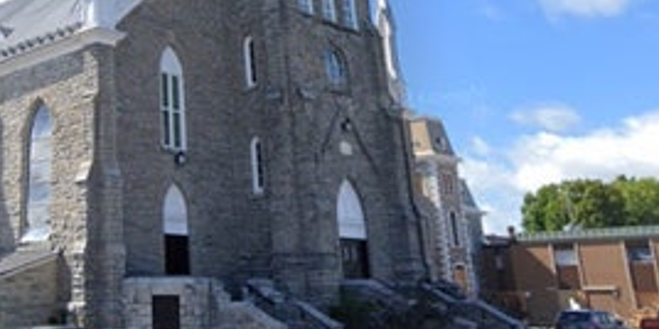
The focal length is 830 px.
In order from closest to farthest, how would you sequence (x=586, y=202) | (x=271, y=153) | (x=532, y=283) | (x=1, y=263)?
(x=1, y=263)
(x=271, y=153)
(x=532, y=283)
(x=586, y=202)

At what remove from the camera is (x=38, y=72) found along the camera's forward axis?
1072 inches

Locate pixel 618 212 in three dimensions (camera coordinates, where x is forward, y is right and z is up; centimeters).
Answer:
(7818, 2567, -404)

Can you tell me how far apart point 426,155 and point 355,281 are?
31.5 m

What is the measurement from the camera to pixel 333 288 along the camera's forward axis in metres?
27.7

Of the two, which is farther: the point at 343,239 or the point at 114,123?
the point at 343,239

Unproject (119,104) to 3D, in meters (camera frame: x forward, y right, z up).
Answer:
(25.53, -6.60, 1.88)

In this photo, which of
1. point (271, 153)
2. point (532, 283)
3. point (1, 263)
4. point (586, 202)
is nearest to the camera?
point (1, 263)

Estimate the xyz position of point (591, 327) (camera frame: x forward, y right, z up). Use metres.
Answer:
(33.61, 9.86, -6.11)

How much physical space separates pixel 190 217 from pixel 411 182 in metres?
9.64

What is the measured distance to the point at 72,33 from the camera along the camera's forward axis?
2576cm

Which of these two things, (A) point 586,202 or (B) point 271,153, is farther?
(A) point 586,202

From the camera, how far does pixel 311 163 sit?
27983 millimetres

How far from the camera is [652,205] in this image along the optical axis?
7893 centimetres

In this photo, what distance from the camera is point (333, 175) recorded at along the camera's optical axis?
96.0 ft

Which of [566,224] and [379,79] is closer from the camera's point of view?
[379,79]

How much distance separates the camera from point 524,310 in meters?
56.8

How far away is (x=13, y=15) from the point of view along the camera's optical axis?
35594 millimetres

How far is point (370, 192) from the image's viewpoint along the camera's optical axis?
31.4 metres

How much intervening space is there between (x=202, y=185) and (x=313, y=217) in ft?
12.6

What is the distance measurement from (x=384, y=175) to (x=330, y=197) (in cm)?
404

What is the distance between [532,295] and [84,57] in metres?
40.1

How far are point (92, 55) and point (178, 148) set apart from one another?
4.31 metres
